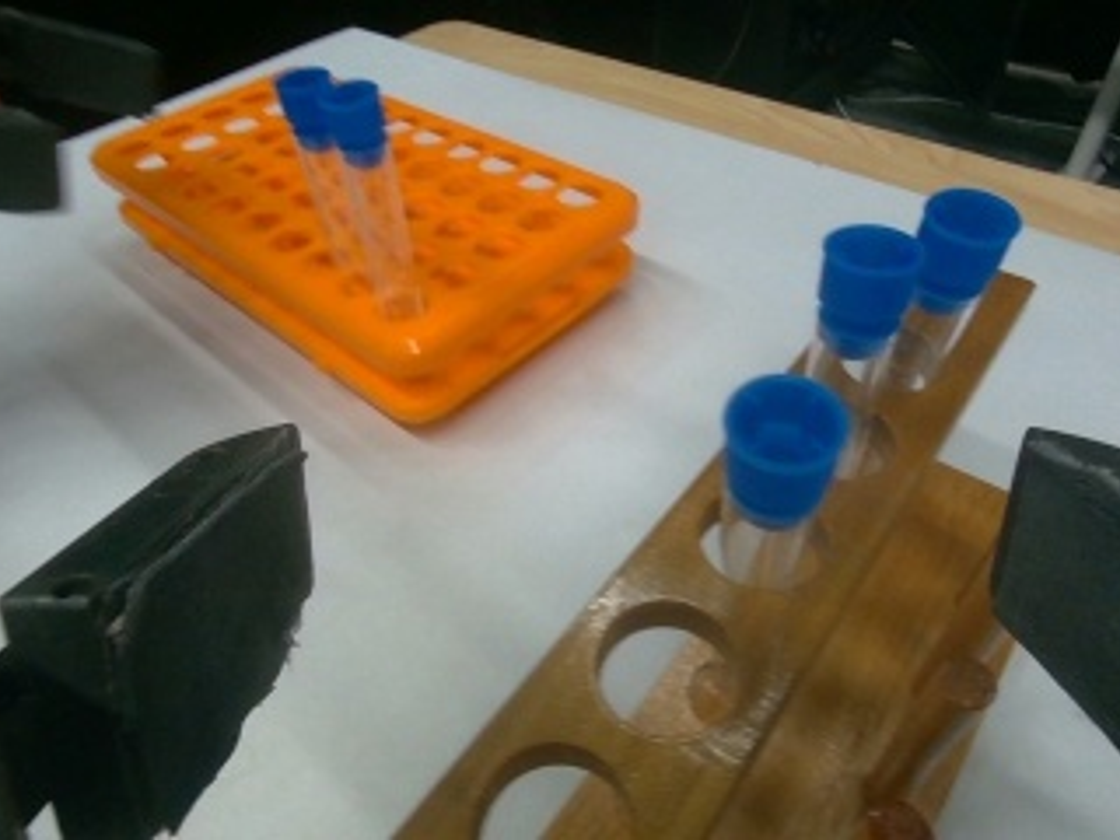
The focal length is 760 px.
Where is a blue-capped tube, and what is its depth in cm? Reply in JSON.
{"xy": [355, 103], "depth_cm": 19.7}
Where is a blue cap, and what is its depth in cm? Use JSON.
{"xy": [789, 411], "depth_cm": 10.2}
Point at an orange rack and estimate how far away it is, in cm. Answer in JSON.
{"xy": [519, 218], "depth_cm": 28.6}
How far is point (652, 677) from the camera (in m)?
0.208
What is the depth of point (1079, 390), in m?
0.272
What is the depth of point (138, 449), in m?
0.282
